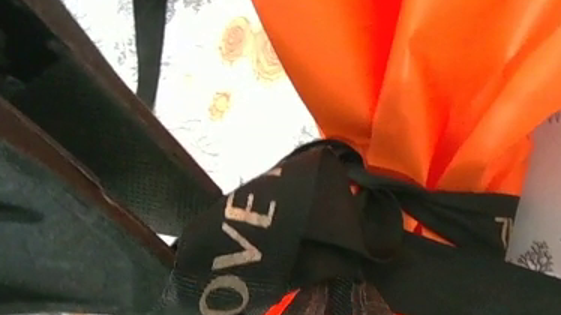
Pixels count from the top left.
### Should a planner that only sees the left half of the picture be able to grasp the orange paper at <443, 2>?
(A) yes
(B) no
B

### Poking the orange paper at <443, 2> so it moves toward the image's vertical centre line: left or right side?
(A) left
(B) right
B

